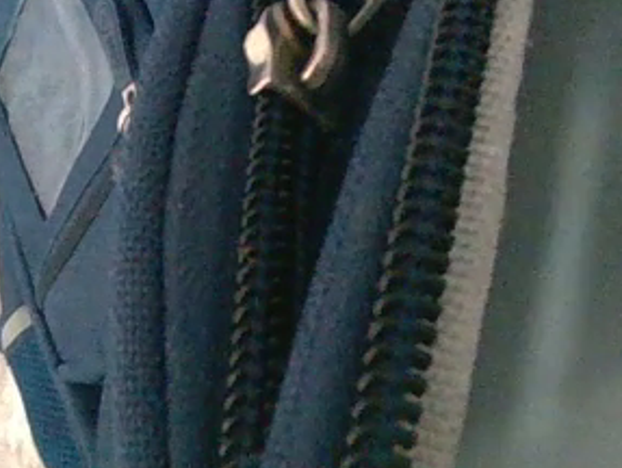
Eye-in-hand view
Tell me the distance from the camera to the spot at pixel 150,460. Report lengths in inches. Roughly is fine. Answer in JSON.
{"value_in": 3}
Between the spot at pixel 430,250 and the spot at pixel 269,102, how far is it, in inches? Roughly is fine. Answer in JSON.
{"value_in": 1}
Tell me how far into the scene the spot at pixel 350,124 sits, measured from the camera. Report lengths in inches. Roughly is fine. Answer in JSON.
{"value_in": 3}
How far are the spot at pixel 150,460 and the spot at pixel 237,178 from each other, in inches? Roughly is fine. Answer in JSON.
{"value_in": 1}
distance camera the spot at pixel 237,178
Report lengths in inches. Roughly is fine. Answer in JSON.
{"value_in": 3}
Does the spot at pixel 430,250 fall at a range of less than 5 in from the camera? Answer in JSON.
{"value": true}
